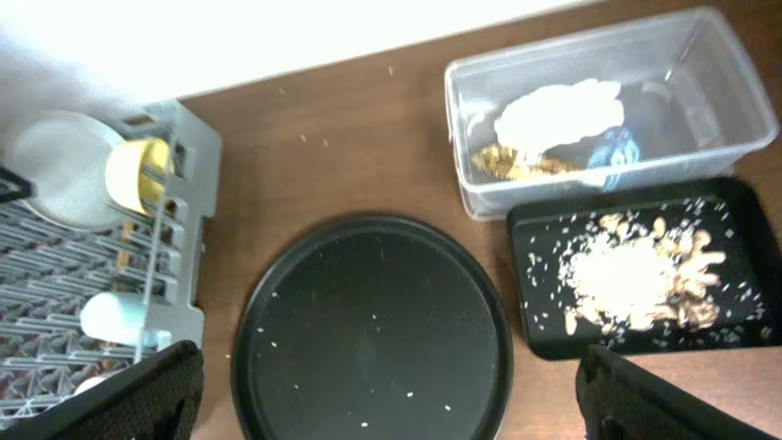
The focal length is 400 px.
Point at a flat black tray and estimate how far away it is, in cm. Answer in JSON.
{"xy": [526, 281], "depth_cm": 48.9}
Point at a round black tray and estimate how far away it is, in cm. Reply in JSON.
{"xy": [365, 319], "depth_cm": 51.9}
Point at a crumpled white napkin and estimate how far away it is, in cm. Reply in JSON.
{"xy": [556, 113], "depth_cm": 52.9}
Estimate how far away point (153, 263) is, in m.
0.518
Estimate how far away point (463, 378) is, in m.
0.466
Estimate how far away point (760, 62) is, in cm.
51.7
